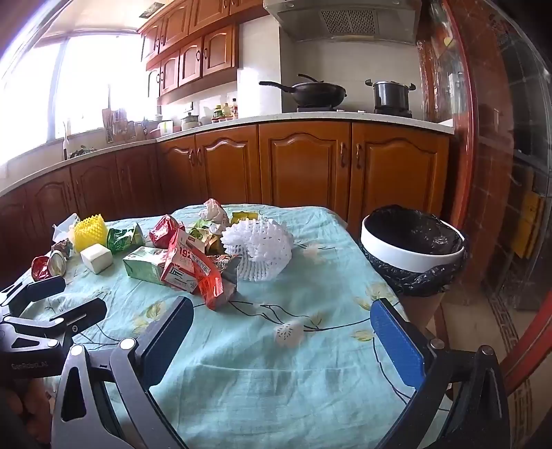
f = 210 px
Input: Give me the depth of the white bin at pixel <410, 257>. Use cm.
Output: 25.4 centimeters.
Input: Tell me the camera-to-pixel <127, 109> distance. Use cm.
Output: 134.5 centimeters.
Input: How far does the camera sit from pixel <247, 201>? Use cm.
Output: 117.9 centimeters.
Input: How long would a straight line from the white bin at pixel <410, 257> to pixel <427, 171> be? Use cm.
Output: 73.0 centimeters.
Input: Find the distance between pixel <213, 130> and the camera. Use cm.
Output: 107.4 centimeters.
